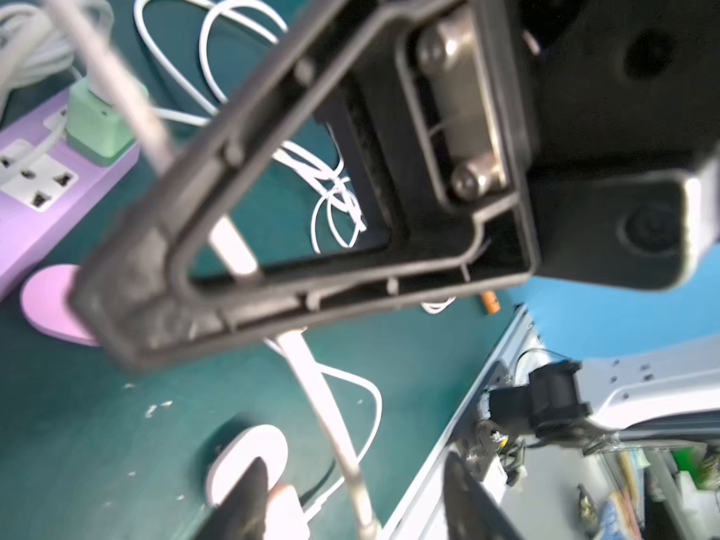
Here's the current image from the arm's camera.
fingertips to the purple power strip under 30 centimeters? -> Yes
